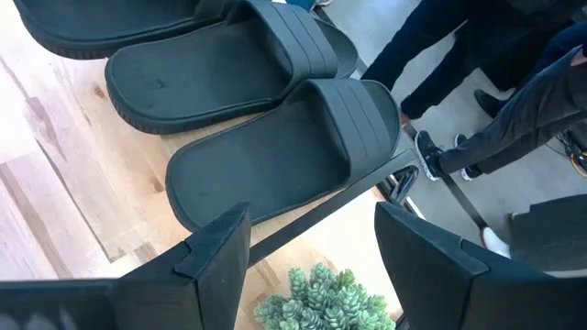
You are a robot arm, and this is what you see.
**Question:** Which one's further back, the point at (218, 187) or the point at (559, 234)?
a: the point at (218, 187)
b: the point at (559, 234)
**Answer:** b

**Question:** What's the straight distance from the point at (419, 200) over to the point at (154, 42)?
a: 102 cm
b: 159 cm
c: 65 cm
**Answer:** b

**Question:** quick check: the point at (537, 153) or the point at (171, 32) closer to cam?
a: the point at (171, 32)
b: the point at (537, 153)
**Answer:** a

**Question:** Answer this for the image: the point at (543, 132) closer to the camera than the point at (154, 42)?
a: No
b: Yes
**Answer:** a

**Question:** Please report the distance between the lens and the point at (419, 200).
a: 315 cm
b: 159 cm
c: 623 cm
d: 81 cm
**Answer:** b

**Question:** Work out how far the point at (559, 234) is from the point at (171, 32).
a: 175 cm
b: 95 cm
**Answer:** a

